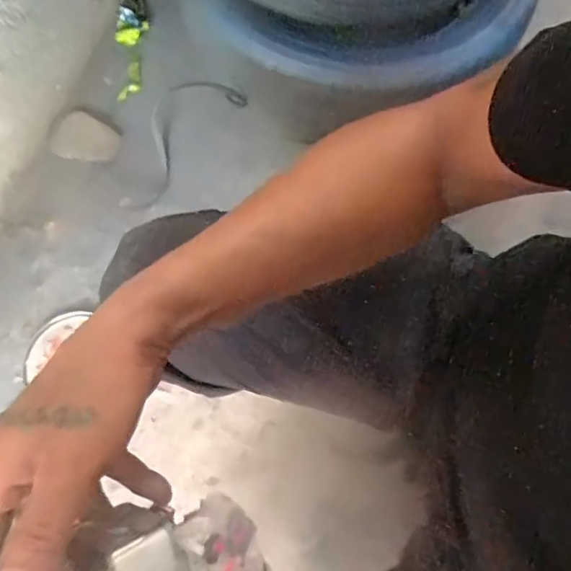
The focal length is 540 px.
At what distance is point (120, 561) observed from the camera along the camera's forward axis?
251 mm

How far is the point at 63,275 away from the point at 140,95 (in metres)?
0.312

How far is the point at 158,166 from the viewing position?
846 mm

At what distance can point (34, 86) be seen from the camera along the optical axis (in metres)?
0.763

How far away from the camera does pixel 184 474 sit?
0.751 meters

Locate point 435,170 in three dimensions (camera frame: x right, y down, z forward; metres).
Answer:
(0.095, -0.073, 0.341)

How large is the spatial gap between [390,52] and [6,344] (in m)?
0.680

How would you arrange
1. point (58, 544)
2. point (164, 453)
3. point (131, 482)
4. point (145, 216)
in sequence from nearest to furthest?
point (58, 544), point (131, 482), point (164, 453), point (145, 216)

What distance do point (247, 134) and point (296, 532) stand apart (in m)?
0.602

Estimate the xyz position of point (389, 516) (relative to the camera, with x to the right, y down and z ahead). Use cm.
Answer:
(15.1, 33.5, 77.8)

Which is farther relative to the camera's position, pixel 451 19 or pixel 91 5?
pixel 91 5

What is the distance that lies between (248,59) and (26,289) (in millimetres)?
464

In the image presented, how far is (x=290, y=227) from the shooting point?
32.2 cm

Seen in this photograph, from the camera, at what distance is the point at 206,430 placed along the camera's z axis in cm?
76.1

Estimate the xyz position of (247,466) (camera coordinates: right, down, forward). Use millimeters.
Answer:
(-54, 259, 767)

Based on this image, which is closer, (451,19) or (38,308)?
(451,19)

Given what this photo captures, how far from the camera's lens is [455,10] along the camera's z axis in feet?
2.232

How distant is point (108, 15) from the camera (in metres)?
0.843

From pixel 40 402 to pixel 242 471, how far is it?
0.560m

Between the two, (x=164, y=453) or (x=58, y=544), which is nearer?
(x=58, y=544)

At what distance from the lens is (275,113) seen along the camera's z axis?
81.9 centimetres

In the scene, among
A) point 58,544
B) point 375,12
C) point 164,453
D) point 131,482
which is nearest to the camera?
point 58,544

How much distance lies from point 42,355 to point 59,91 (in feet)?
1.298
